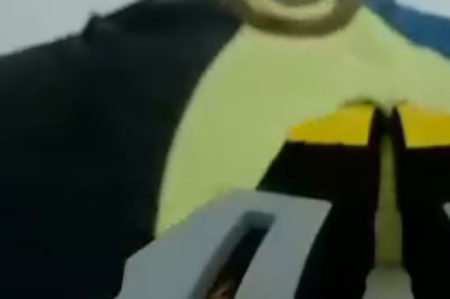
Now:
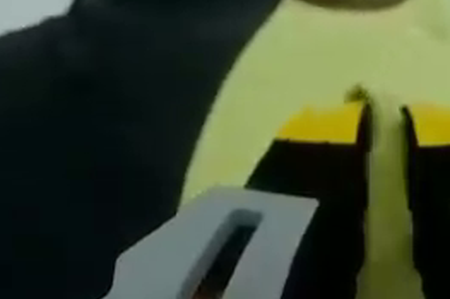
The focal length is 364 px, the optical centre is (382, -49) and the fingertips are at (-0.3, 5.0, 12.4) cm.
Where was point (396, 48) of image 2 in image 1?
[333, 72]
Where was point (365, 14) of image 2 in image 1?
[307, 42]
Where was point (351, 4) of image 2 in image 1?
[296, 33]
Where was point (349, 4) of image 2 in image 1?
[295, 33]
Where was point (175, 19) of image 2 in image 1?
[163, 40]
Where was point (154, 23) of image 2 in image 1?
[149, 42]
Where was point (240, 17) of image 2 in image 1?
[203, 42]
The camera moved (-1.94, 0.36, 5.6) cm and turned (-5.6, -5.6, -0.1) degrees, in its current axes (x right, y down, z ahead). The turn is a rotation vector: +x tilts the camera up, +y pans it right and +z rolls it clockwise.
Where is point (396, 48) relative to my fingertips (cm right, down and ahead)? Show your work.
Same point in image 1: (333, 72)
Lens distortion: too large to triangulate
Depth ≈ 19.5 cm
Right of the camera = (x − centre x) × depth ÷ focal length = (396 − 382) × 19.5 ÷ 364 = 0.8 cm
Down from the camera = (y − centre y) × depth ÷ focal length = (48 − (-49)) × 19.5 ÷ 364 = 5.2 cm
Offset = (right, down, depth) − fingertips = (0.8, 5.2, 19.5) − (-0.3, 5.0, 12.4) = (1.1, 0.2, 7.1) cm
If I closed now, would that point be between the fingertips? no
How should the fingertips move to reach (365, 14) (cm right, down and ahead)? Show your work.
Same point in image 1: (307, 42)
Lens distortion: too large to triangulate
Depth ≈ 20.5 cm
Right of the camera = (x − centre x) × depth ÷ focal length = (365 − 382) × 20.5 ÷ 364 = -1.0 cm
Down from the camera = (y − centre y) × depth ÷ focal length = (14 − (-49)) × 20.5 ÷ 364 = 3.5 cm
Offset = (right, down, depth) − fingertips = (-1.0, 3.5, 20.5) − (-0.3, 5.0, 12.4) = (-0.7, -1.5, 8.1) cm
If I closed now, would that point be between the fingertips? no
